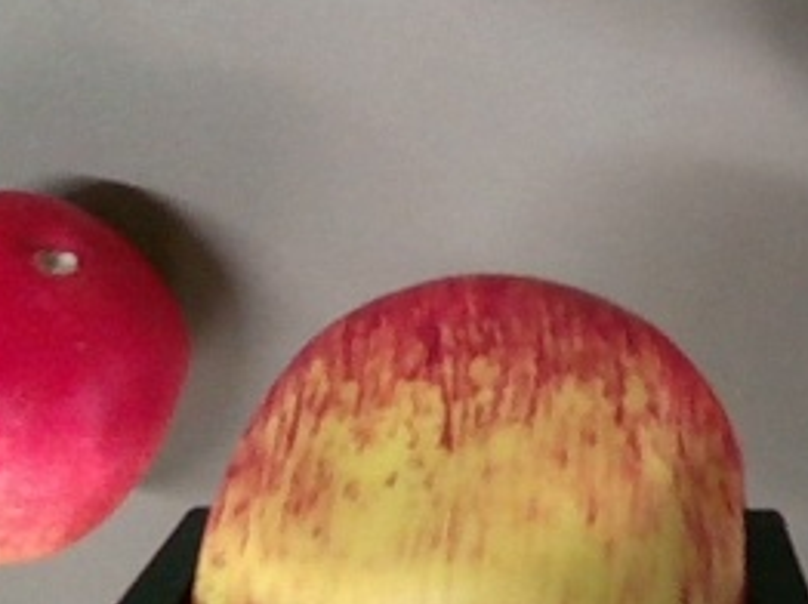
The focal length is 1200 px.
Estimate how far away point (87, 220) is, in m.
0.265
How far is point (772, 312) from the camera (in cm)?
27.8
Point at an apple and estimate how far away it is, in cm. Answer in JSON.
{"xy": [467, 599], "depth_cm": 11.7}
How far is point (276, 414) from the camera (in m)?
0.139
